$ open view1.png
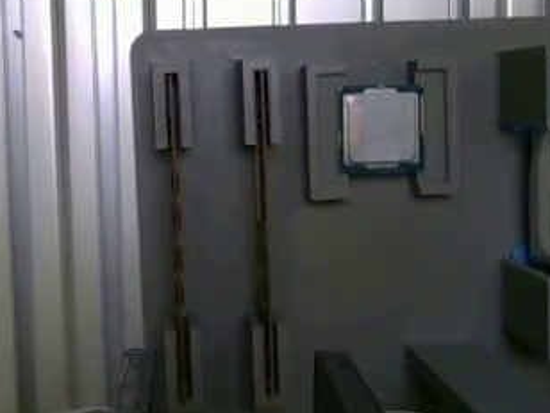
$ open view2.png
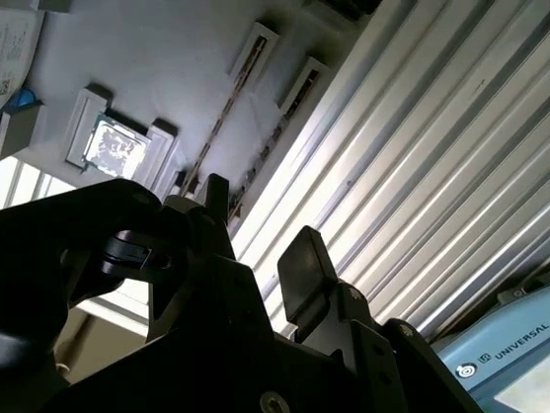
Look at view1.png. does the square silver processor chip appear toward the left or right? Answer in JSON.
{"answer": "right"}
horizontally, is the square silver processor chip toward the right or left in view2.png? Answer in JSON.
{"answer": "left"}
